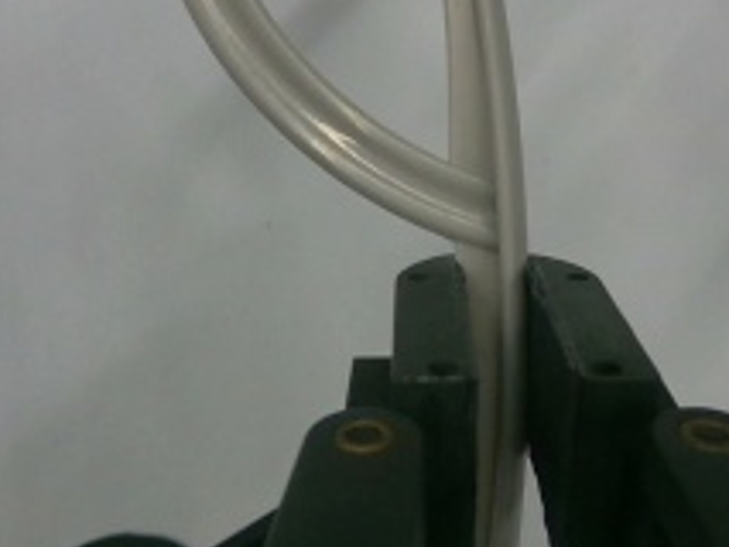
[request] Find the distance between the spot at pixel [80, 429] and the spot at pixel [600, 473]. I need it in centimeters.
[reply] 11.6 cm
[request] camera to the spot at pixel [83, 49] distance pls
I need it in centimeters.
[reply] 17.8 cm
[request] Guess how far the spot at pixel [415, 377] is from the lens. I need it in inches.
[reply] 2.9 in
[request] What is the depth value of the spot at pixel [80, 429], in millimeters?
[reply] 155 mm
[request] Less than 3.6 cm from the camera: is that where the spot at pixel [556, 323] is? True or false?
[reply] False
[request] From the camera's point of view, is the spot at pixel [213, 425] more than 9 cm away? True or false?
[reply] True
